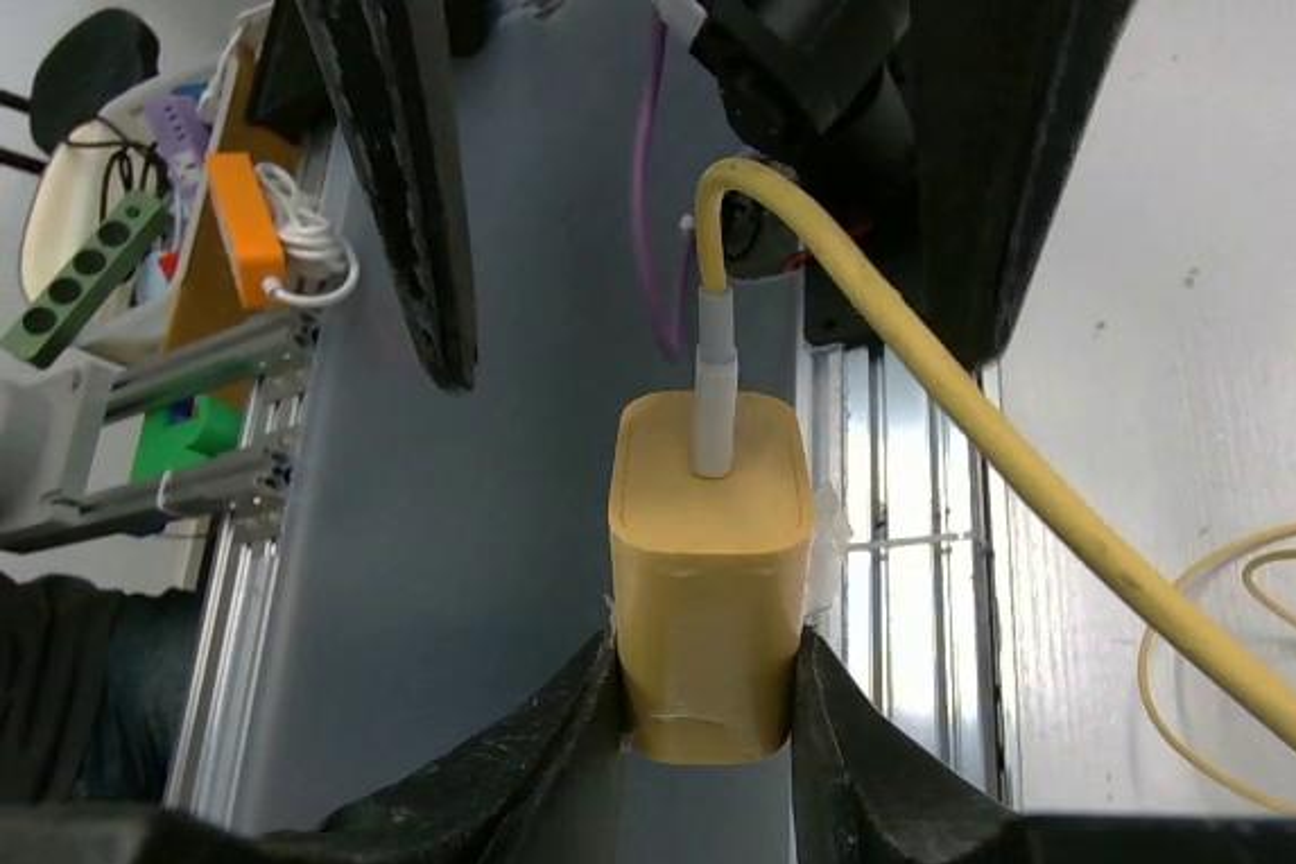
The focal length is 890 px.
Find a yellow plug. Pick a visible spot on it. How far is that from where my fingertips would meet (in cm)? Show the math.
Where the fingertips would meet: pixel (710, 648), depth ~ 14.9 cm
Yellow plug: pixel (711, 553), depth ~ 11.2 cm
Ahead = object depth - fingertip depth = 11.2 - 14.9 = -3.7 cm
Right of the fingertips ~ 0.1 cm
Down from the fingertips ~ -1.7 cm
Straight-line distance = sqrt(ahead**2 + right**2 + down**2) = sqrt((-3.7)**2 + 0.1**2 + (-1.7)**2) = 4.1 cm
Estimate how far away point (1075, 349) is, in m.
0.40
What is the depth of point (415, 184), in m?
0.09
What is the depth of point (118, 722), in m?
0.86
